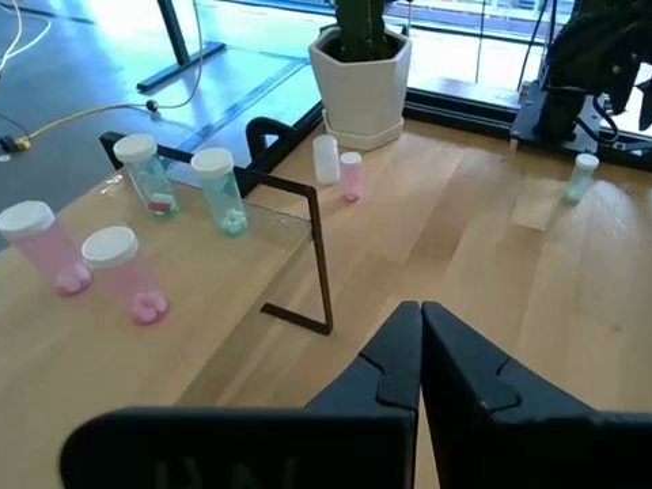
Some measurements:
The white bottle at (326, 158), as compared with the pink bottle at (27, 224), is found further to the right in the image.
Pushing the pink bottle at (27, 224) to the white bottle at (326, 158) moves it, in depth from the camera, farther
